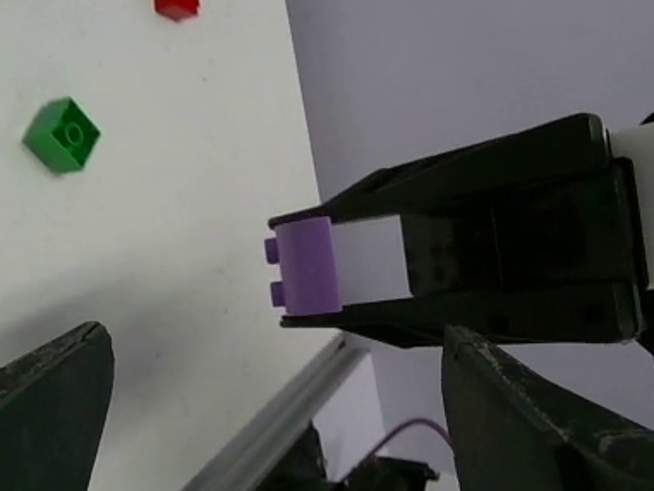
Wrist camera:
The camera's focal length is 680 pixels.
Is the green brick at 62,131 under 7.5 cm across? Yes.
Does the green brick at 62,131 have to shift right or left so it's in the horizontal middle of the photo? Right.
